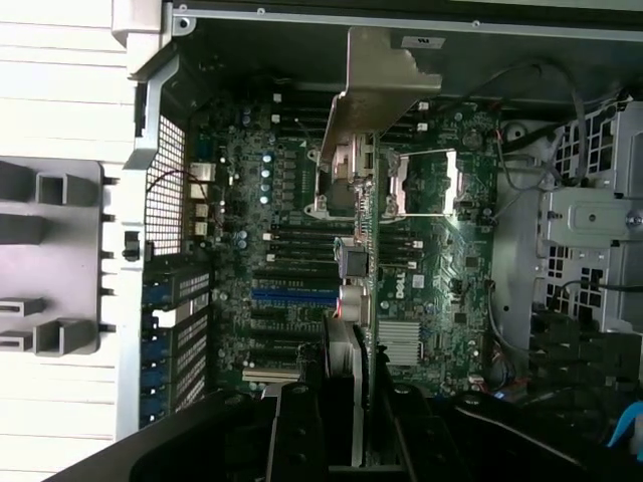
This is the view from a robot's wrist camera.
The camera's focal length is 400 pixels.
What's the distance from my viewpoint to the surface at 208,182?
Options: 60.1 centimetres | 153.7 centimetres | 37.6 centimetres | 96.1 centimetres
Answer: 37.6 centimetres
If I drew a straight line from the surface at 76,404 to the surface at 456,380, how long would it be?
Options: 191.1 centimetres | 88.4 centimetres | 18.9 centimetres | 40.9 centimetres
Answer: 40.9 centimetres
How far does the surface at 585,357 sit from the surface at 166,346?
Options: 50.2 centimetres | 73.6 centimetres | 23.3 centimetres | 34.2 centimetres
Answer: 34.2 centimetres
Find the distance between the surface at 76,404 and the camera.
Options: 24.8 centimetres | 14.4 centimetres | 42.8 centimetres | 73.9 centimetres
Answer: 42.8 centimetres
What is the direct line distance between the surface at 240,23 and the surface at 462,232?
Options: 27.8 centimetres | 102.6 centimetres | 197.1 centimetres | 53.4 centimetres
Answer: 27.8 centimetres
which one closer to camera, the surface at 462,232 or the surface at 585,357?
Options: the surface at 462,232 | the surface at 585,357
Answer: the surface at 585,357
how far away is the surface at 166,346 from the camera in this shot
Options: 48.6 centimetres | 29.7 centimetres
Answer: 29.7 centimetres
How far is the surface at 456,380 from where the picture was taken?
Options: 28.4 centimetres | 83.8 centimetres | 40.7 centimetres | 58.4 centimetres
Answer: 40.7 centimetres
